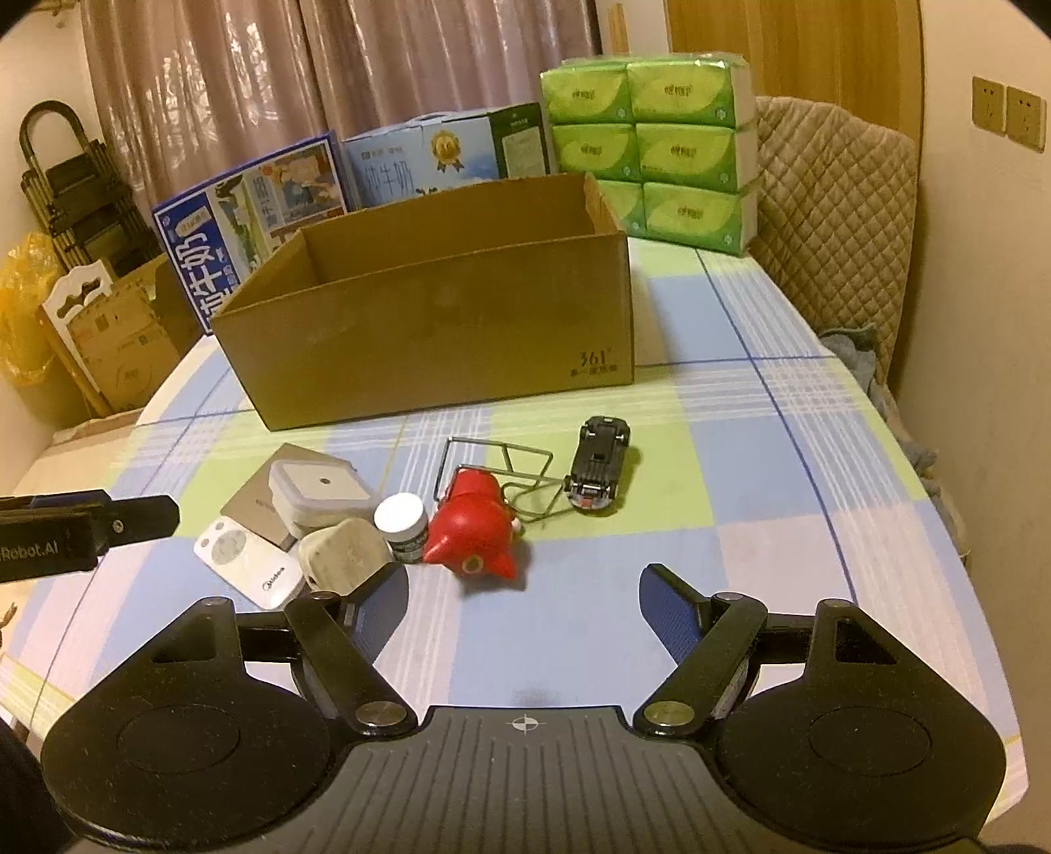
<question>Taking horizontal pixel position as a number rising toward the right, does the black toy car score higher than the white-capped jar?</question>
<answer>yes</answer>
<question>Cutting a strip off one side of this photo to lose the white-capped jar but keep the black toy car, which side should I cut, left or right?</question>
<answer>left</answer>
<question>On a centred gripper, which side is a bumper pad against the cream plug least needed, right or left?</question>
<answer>right</answer>
